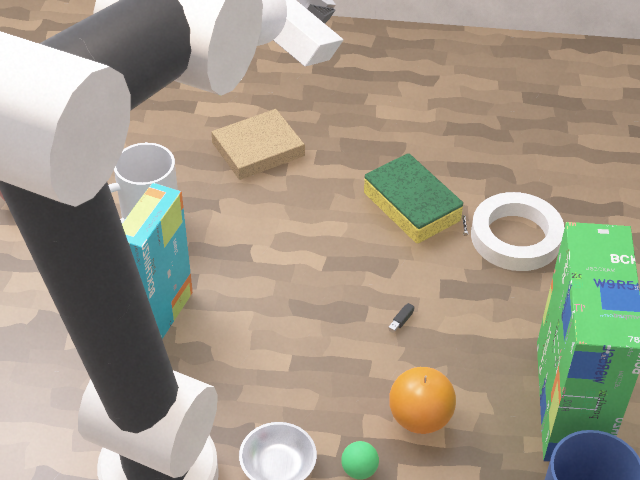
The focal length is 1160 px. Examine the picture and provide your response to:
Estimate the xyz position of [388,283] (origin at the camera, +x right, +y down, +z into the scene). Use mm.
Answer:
(84, 53, 1418)

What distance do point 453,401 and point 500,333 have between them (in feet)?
0.511

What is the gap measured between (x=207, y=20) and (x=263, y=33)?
0.499 feet

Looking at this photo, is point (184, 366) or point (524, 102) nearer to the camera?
point (184, 366)

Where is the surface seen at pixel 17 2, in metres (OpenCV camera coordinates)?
(-0.472, -0.370, 1.802)

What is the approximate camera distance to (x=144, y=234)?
4.039 feet

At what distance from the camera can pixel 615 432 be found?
1.196 m

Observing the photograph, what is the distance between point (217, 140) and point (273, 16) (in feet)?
1.793

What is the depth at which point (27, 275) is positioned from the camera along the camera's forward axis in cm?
142.0

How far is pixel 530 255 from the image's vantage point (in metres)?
1.419

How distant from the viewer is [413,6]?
1.758 metres

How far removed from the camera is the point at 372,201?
4.966 feet

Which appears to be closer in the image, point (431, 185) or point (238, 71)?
point (238, 71)

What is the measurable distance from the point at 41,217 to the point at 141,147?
24.96 inches

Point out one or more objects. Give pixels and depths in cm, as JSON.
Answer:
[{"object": "box", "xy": [589, 334], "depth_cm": 110.3}]

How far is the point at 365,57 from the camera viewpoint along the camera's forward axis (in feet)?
5.637

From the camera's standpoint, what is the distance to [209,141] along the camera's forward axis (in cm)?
158.9

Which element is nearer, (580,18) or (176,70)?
(176,70)
